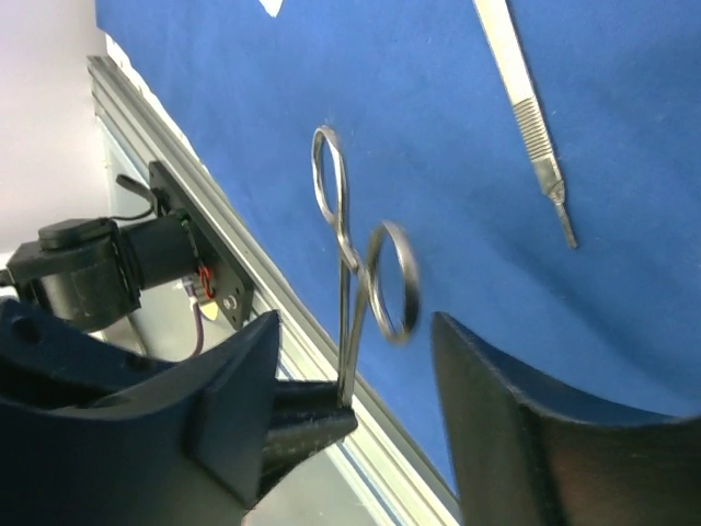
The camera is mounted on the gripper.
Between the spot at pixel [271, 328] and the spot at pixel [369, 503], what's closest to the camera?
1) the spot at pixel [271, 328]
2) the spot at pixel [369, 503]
1
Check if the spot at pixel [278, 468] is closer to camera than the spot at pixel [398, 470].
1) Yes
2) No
1
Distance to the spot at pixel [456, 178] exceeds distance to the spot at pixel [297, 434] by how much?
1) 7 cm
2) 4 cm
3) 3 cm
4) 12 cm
3
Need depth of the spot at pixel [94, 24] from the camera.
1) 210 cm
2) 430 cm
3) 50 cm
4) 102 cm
3
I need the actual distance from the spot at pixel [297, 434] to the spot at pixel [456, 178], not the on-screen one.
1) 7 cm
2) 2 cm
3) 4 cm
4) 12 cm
4
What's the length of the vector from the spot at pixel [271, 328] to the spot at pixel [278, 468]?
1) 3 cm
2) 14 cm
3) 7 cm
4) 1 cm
3
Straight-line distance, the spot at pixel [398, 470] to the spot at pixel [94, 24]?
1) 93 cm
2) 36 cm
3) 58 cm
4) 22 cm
3
